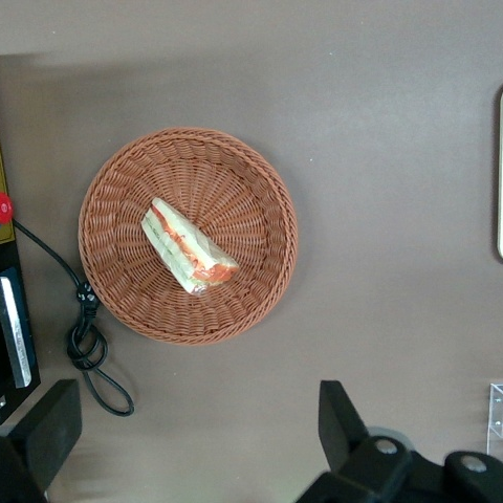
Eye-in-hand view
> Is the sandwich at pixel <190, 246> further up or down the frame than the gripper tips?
In the frame, the sandwich at pixel <190, 246> appears further up.
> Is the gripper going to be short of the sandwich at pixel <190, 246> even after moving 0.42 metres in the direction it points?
no
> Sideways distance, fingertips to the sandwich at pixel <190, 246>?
1.5 inches to the left, approximately.
